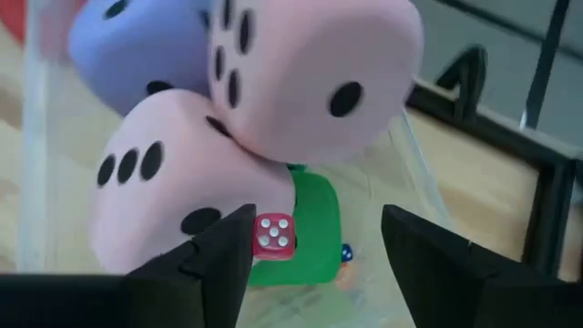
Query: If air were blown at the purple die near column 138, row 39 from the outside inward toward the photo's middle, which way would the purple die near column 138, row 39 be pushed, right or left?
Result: right
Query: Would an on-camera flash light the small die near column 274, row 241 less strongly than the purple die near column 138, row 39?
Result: no
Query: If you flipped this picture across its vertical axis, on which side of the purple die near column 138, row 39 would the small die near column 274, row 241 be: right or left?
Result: left
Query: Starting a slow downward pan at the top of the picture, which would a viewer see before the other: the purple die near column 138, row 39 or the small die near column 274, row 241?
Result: the purple die
